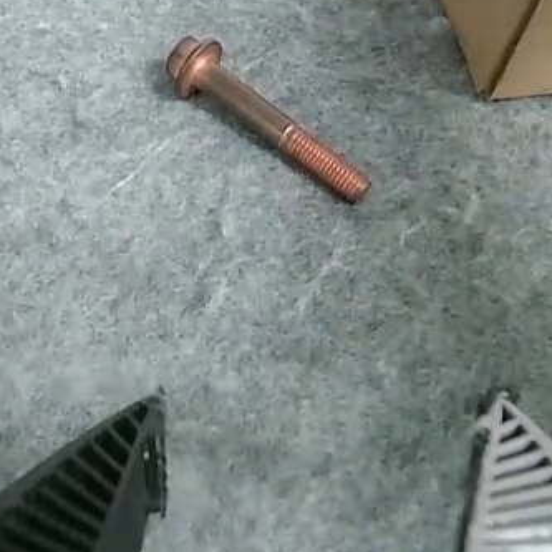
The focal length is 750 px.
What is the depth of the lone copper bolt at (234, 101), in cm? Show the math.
True span ≈ 7.3 cm
Opposite edges: (174, 46), (343, 200)
Span in the image = √((343 − 174)² + (200 − 46)²) = 229 px
Distance = focal length × true span / span in the image = 750 × 7.3 / 229 = 23.9 cm
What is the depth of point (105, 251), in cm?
21.6
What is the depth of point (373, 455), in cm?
18.7
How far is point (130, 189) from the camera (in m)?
0.227
